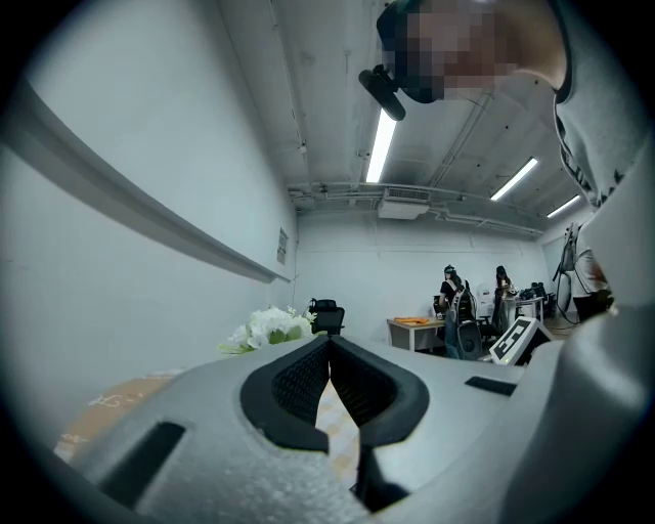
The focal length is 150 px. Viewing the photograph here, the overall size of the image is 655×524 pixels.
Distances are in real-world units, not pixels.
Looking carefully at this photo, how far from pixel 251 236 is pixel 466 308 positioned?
8.787ft

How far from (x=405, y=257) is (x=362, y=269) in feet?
3.209

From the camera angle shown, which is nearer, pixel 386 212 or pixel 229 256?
pixel 229 256

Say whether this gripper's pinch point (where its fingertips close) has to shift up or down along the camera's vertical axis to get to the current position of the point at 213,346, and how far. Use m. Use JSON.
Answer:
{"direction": "down", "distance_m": 0.697}

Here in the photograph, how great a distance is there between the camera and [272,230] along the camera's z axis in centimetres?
206.1

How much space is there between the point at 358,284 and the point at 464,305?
5.890 ft

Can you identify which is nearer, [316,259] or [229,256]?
[229,256]

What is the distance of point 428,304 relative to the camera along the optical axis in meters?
2.729

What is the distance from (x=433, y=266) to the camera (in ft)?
9.625

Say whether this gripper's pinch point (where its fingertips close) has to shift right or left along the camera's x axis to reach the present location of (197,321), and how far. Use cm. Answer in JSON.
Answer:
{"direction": "left", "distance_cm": 98.5}

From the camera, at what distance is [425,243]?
3.079 meters

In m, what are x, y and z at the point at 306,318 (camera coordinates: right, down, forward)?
(-0.036, 0.111, 0.274)

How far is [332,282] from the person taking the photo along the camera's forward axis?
2.946m

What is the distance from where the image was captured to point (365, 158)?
6.642ft

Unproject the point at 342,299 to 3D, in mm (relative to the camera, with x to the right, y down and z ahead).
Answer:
(312, 762, 2858)

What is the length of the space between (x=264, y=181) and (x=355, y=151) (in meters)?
1.369

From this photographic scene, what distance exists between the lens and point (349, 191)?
2877mm

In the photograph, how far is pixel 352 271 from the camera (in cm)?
298.8

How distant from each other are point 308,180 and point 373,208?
162.3 cm

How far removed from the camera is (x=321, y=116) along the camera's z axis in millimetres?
1585

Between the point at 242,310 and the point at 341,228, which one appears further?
the point at 341,228

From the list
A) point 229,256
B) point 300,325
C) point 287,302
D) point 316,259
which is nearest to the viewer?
point 300,325

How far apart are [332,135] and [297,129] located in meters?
0.612

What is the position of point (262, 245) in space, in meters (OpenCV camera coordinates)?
(-0.761, -0.172, 1.769)

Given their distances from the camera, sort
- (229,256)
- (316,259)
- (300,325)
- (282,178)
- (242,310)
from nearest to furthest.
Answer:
(300,325) < (229,256) < (242,310) < (282,178) < (316,259)

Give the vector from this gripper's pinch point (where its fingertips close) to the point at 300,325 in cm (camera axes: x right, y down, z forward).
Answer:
(-4.8, 5.3, 12.2)

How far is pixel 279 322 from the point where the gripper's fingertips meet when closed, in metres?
0.147
